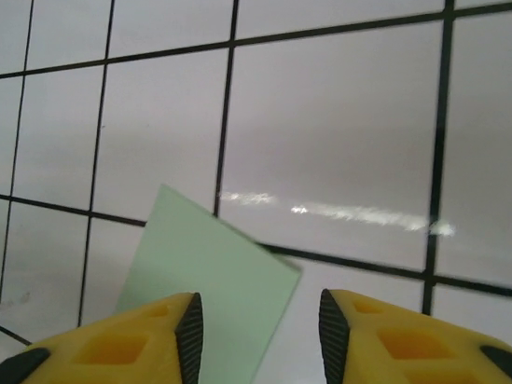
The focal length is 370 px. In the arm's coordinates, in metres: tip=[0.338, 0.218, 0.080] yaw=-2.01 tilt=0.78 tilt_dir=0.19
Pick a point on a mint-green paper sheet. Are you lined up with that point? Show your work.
Mint-green paper sheet: pixel (190, 252)
Where the gripper would land if lowered straight down: (345, 276)
Gap right in the image ≈ -0.083 m
Gap up in the image ≈ 0.009 m
Image right, in the arm's axes = (cos(yaw), sin(yaw)) = (cos(-2.01), sin(-2.01)) = (-0.425, -0.905)
Image up, in the arm's axes = (-sin(yaw), cos(yaw)) = (0.905, -0.425)
Move = gap right × image right + gap up × image up = -0.083 × (-0.425, -0.905) + 0.009 × (0.905, -0.425) = (0.043, 0.071) m
Target = tip + move = (0.338, 0.218) + (0.043, 0.071) = (0.381, 0.289) m
Length of the move = √(0.043² + 0.071²) = 0.083 m
Lined up (within 0.02 m)? 0.083 ≥ 0.02, so no
